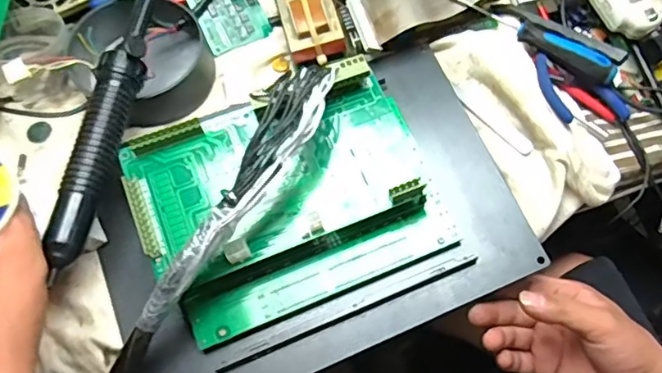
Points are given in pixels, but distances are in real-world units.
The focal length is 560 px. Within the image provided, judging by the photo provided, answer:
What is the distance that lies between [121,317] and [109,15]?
0.845 ft

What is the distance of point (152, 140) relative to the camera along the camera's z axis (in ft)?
1.44

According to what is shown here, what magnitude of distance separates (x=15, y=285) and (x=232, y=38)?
0.923 feet

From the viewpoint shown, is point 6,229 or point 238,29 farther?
point 238,29

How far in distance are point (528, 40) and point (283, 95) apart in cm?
22.3

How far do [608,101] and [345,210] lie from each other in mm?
254

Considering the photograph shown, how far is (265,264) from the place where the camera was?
0.43m

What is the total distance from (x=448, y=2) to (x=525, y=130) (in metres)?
0.13

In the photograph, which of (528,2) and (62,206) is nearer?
(62,206)

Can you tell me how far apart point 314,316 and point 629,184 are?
29.8 centimetres

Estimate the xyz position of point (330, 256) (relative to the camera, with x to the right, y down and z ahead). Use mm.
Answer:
(2, 52, 424)

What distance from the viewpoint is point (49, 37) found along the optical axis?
20.55 inches

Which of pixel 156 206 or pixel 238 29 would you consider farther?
pixel 238 29

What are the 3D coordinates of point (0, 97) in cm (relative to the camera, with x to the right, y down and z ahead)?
(-25.8, -6.9, 50.2)

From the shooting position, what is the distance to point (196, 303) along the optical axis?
1.376ft

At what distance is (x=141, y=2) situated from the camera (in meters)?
0.48

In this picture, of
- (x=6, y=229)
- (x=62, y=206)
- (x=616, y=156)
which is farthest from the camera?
(x=616, y=156)

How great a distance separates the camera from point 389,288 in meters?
0.41

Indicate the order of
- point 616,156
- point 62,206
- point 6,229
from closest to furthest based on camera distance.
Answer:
point 6,229
point 62,206
point 616,156

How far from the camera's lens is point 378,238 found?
0.43 m

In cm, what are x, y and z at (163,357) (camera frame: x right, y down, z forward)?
(-11.3, 11.9, 41.1)

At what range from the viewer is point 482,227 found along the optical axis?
430 mm

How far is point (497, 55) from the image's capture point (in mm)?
471
